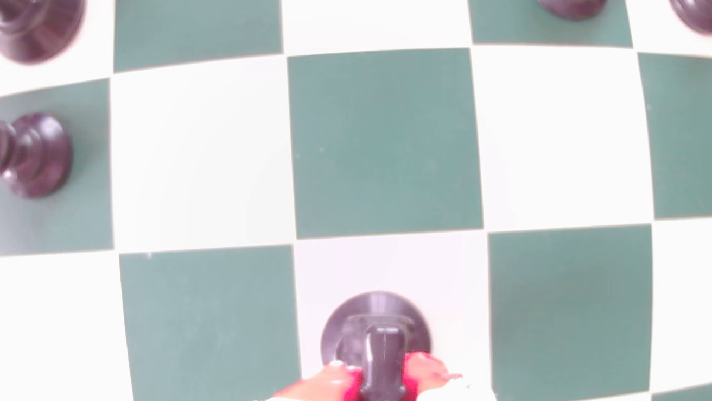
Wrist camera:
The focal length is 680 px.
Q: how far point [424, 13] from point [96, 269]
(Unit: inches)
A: 3.4 in
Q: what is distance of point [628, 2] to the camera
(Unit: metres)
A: 0.132 m
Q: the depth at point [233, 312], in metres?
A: 0.131 m
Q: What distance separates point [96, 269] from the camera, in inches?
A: 5.2 in
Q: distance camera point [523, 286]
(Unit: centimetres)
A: 13.0 cm
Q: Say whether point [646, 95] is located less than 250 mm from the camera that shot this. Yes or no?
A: yes
